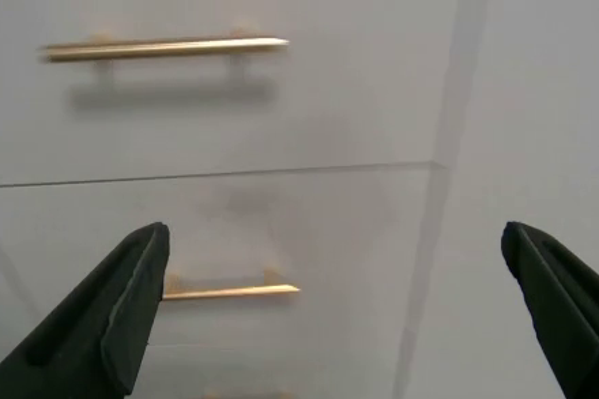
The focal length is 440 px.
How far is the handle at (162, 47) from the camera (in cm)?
27.3
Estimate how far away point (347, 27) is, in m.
0.29
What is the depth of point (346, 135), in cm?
35.2
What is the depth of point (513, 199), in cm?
41.4
